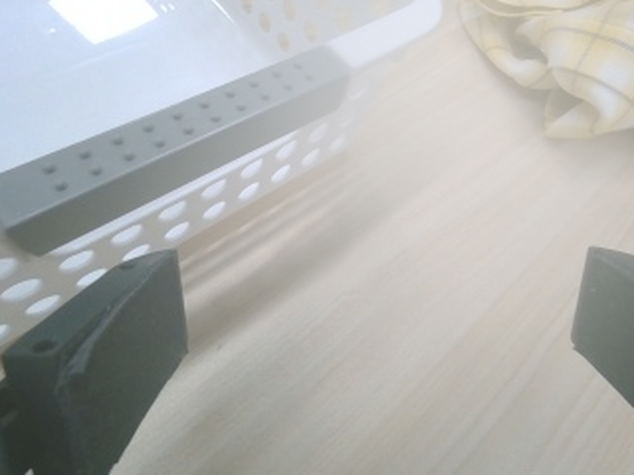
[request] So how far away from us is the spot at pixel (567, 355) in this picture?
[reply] 16.1 cm.
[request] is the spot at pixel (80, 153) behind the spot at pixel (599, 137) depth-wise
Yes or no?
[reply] No.
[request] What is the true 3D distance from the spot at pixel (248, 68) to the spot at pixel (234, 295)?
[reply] 10.9 cm.
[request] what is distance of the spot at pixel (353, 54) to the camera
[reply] 10.8 cm.
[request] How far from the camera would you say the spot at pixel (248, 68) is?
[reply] 19.9 cm.
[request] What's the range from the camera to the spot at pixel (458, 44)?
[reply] 23.7 cm.
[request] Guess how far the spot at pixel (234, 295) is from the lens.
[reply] 15.1 cm.
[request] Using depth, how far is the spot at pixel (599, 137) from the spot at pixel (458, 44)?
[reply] 9.2 cm.
